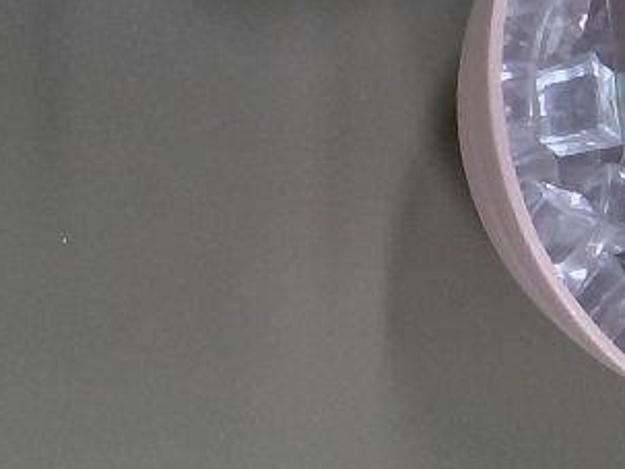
What's the distance to pixel [17, 149] from the camera position, in m?
Answer: ~0.316 metres
what is distance of pixel [520, 414] to the camera
(in m)
Answer: ~0.356 metres
Give me the range from the camera to pixel [440, 153]. (in m)
Answer: ~0.352 metres
I need to know if pixel [242, 263] is closer than 0.2 metres to the camera. Answer yes or no.
Answer: no
How much is the distance from pixel [384, 337] to pixel [161, 461], in m?
Answer: ~0.090 metres
